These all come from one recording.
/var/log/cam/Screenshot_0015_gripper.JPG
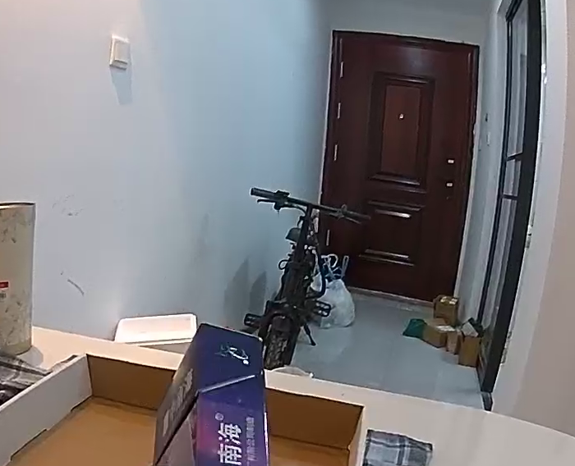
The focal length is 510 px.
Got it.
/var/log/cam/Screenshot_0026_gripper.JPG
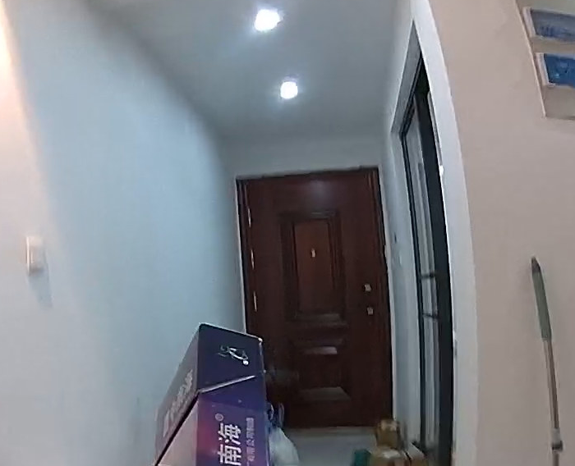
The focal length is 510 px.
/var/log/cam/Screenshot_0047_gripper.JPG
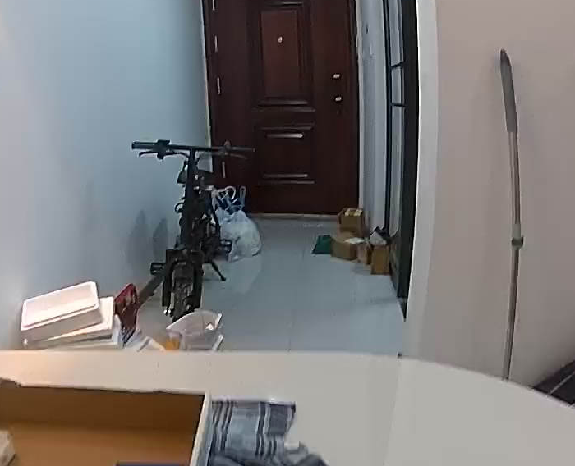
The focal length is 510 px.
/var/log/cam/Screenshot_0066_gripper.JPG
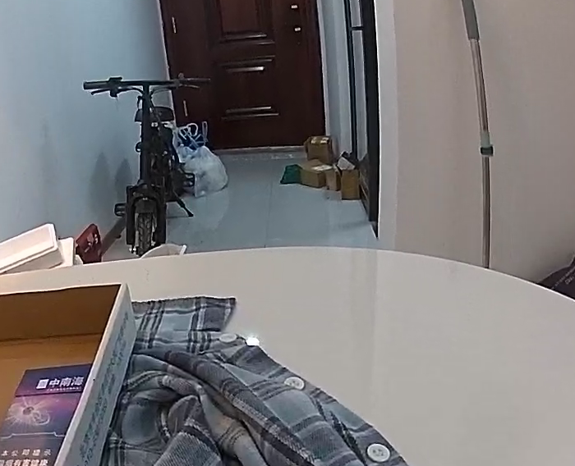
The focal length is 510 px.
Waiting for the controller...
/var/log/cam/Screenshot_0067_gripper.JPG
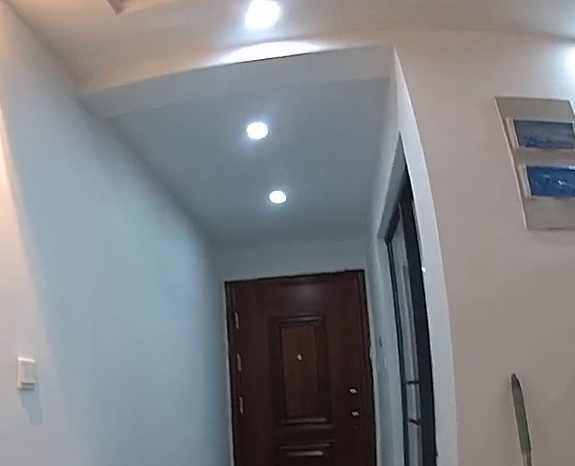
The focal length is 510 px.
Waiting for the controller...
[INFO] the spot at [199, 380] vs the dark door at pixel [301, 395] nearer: the spot at [199, 380]
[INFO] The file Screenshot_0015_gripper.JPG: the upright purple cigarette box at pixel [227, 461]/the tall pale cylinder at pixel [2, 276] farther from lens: the tall pale cylinder
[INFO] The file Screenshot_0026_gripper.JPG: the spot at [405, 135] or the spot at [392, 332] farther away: the spot at [392, 332]
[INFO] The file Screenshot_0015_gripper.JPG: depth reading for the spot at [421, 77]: 395 centimetres
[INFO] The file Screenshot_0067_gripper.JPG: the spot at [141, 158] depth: 266 centimetres
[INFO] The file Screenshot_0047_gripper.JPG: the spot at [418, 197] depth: 168 centimetres
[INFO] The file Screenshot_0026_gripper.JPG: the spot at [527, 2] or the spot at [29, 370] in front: the spot at [29, 370]
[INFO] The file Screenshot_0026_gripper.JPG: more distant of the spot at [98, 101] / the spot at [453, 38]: the spot at [98, 101]
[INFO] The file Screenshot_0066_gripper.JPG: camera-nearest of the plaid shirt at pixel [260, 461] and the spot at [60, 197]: the plaid shirt at pixel [260, 461]
